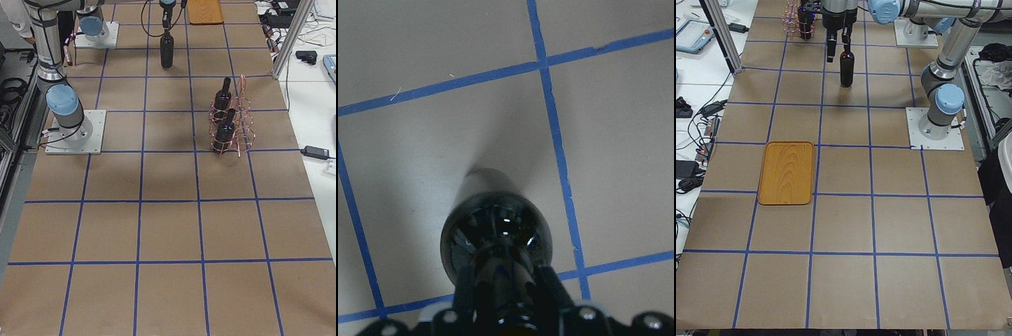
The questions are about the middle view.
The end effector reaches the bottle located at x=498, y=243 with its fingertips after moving 2 millimetres to the left, 8 millimetres up and 37 millimetres forward.
